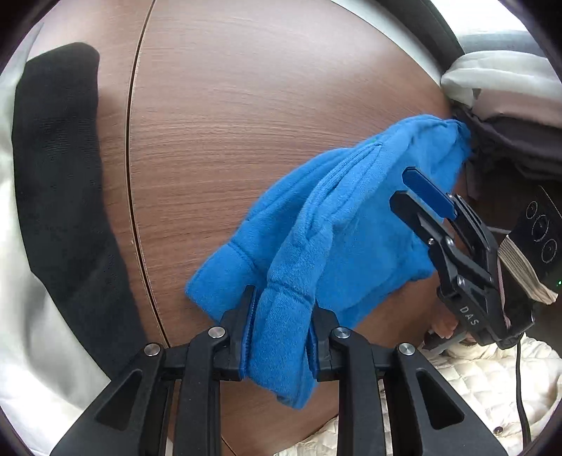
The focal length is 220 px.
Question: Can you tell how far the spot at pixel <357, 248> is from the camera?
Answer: 17.1 cm

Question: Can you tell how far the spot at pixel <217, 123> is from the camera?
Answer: 11.9 cm

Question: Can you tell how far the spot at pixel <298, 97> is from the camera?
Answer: 14.2 cm

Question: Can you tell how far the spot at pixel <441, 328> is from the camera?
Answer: 17.1 cm

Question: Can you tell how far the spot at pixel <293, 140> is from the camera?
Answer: 14.8 cm

